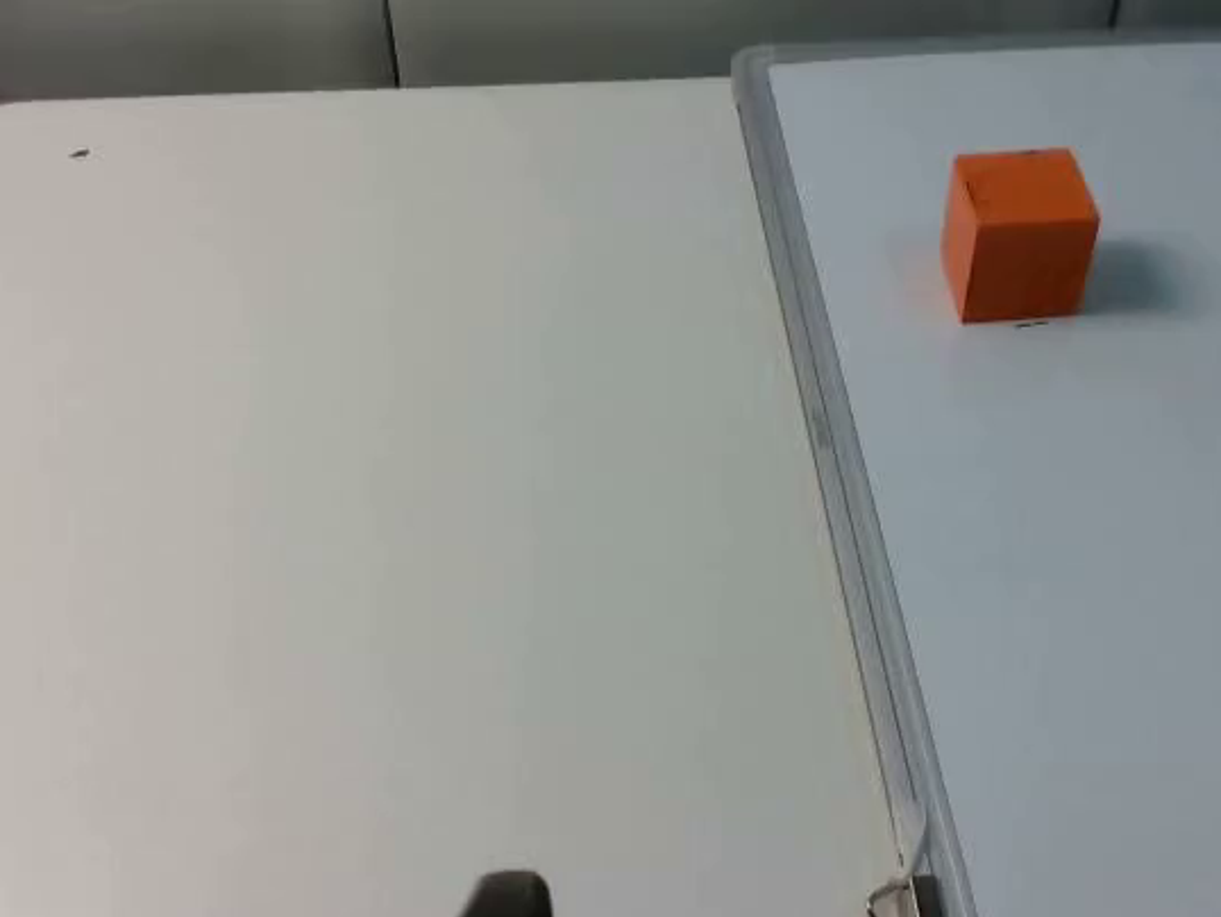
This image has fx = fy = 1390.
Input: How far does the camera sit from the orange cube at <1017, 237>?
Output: 0.569 metres.
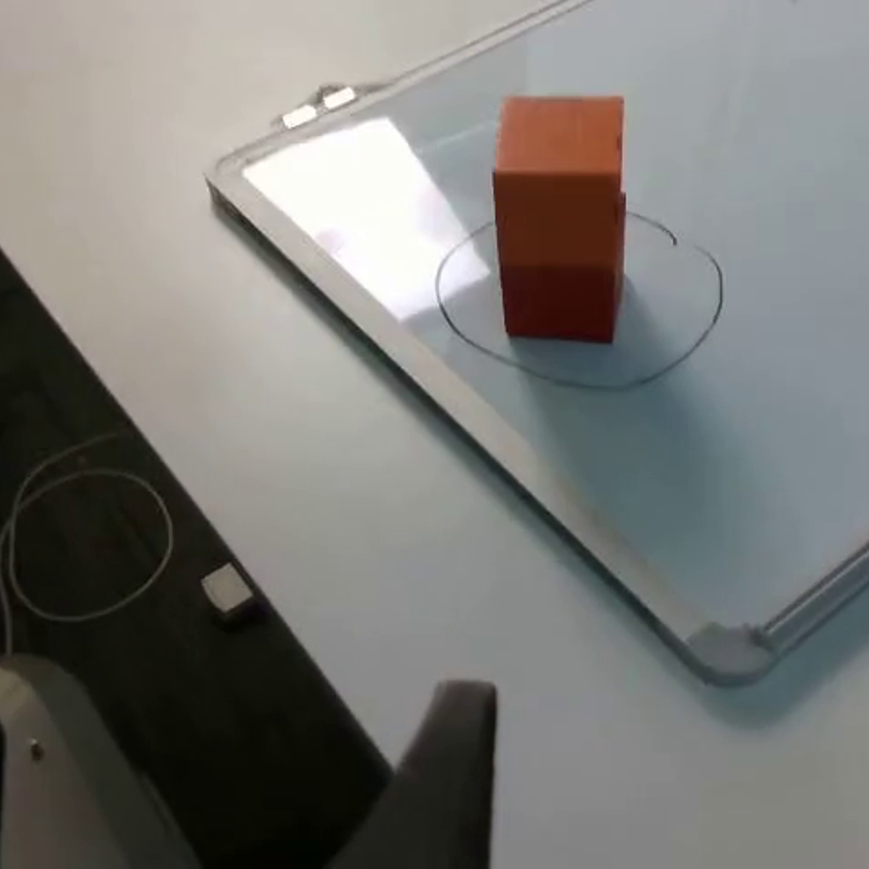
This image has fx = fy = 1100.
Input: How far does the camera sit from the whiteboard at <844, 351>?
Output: 0.500 metres.
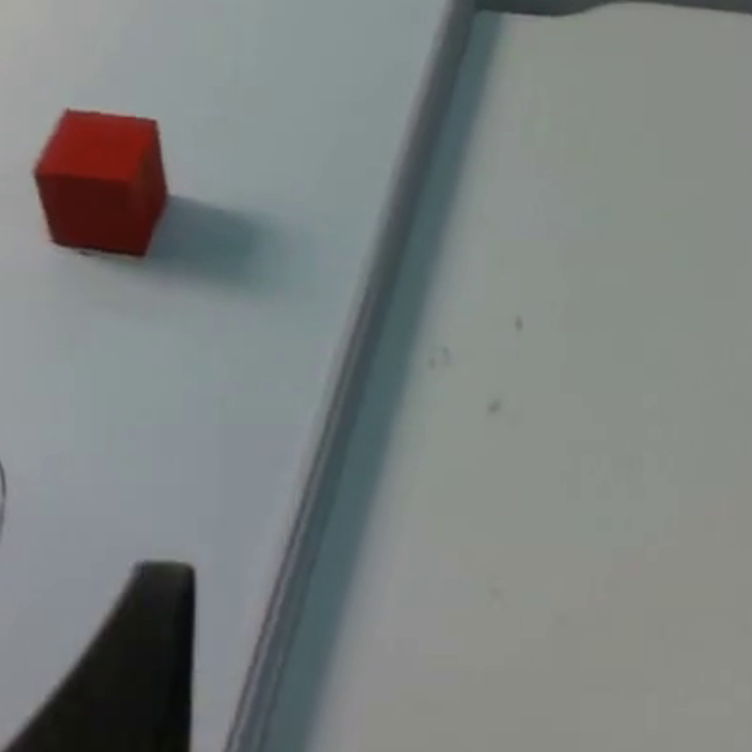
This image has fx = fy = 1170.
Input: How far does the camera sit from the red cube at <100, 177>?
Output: 0.563 metres.
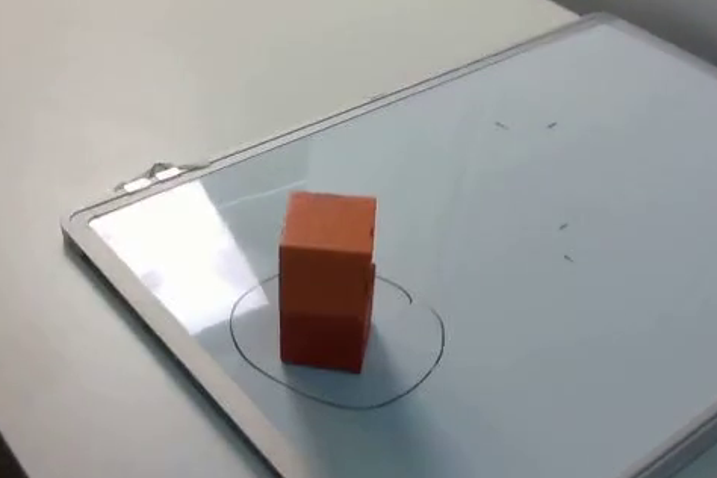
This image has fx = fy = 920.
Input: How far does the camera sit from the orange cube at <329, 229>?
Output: 0.495 metres.
